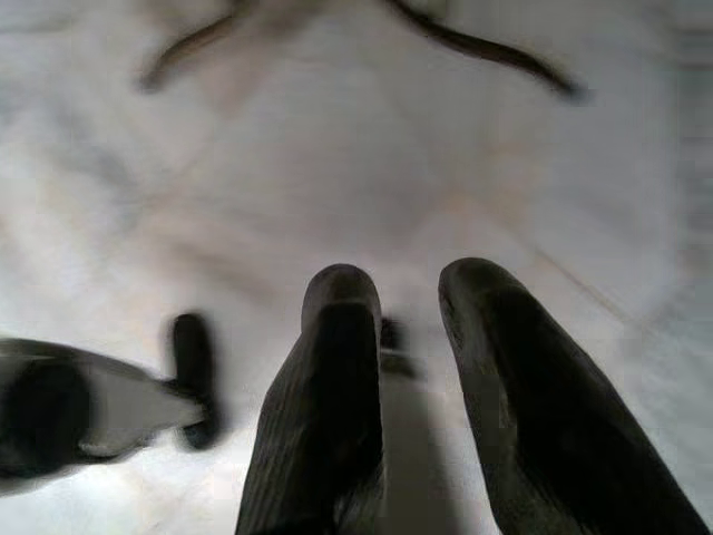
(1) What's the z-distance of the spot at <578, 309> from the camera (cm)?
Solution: Roughly 61.2 centimetres.
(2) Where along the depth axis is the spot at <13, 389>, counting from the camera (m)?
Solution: Roughly 0.306 metres.
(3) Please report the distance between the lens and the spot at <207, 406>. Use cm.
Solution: Roughly 61.8 centimetres.
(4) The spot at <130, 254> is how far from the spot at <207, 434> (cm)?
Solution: Roughly 28.4 centimetres.
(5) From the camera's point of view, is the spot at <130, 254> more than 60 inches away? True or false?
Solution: False.
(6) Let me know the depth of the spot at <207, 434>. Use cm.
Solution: Roughly 61.8 centimetres.
